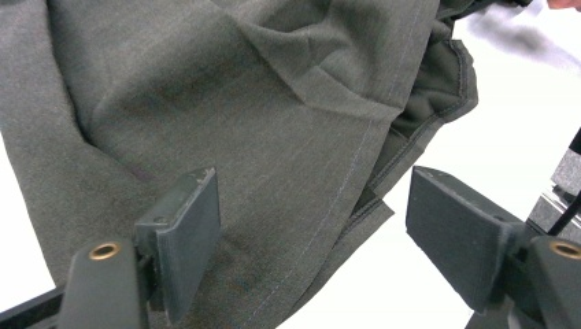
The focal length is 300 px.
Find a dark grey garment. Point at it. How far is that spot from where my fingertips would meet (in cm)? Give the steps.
Where the fingertips would meet: pixel (315, 184), depth ≈ 11.4 cm
Dark grey garment: pixel (298, 92), depth ≈ 19.9 cm
Forward = object depth - fingertip depth = 19.9 - 11.4 = 8.5 cm
Right of the fingertips ≈ -0.5 cm
Down from the fingertips ≈ -5.6 cm
Straight-line distance = √(forward² + right² + down²) = √(8.5² + (-0.5)² + (-5.6)²) = 10.2 cm
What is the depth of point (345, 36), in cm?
20.9
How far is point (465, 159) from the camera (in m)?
0.229
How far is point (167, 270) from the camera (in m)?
0.067
